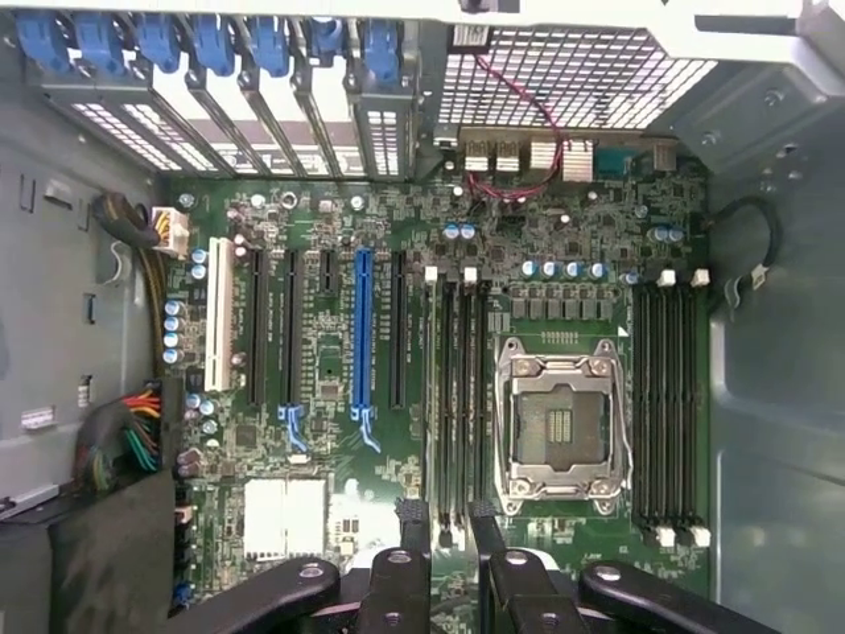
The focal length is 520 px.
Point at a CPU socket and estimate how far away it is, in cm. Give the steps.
Location: (561, 435)
Edges: (562, 355), (562, 499)
Span in pixels = 499 − 355 = 144 px
True span ≈ 8.3 cm
Distance = focal length × true span / span in pixels = 520 × 8.3 / 144 = 30.0 cm
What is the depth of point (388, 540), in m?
0.301
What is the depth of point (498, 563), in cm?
11.0
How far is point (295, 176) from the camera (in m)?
0.303
